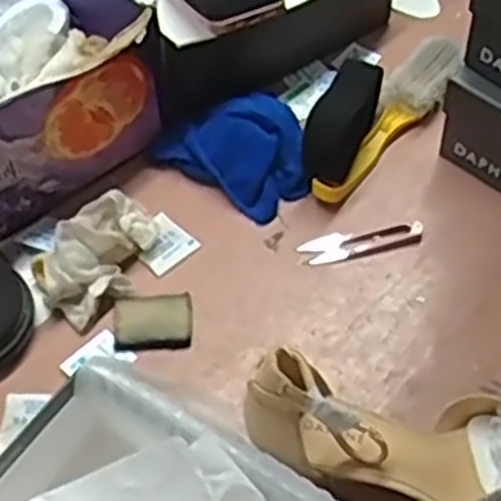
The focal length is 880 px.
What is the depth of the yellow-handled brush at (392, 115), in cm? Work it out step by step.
Opposite edges: (458, 45), (312, 195)
Real size across the view ≈ 19.1 cm
Size in pixels = √((458 - 312)² + (195 - 45)²) = 209 px
Distance = focal length · real size / size in pixels = 880 · 19.1 / 209 = 80.4 cm
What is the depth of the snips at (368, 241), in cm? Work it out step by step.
Opposite edges: (300, 255), (423, 226)
Real size across the view ≈ 10.6 cm
Size in pixels = √((423 - 300)² + (255 - 226)²) = 126 px
Distance = focal length · real size / size in pixels = 880 · 10.6 / 126 = 74.0 cm
